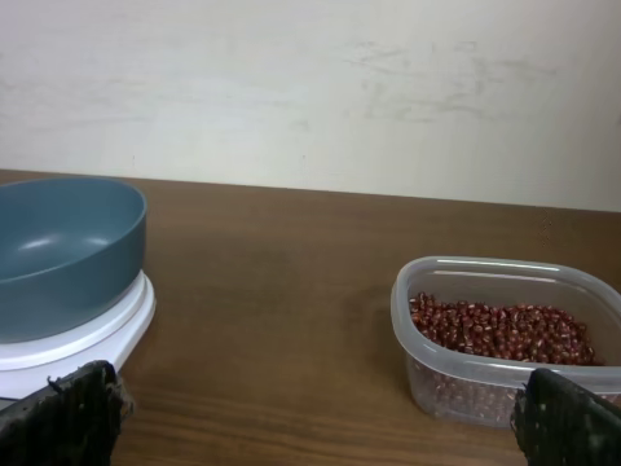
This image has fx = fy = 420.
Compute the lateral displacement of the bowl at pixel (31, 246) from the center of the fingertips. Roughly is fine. 27 cm left
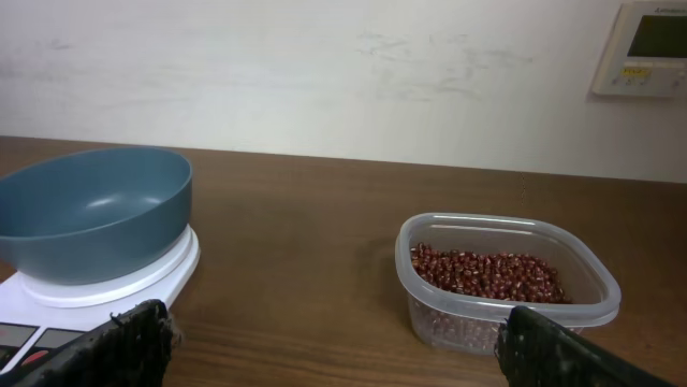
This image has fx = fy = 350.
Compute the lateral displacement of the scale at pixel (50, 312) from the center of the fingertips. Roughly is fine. 24 cm left
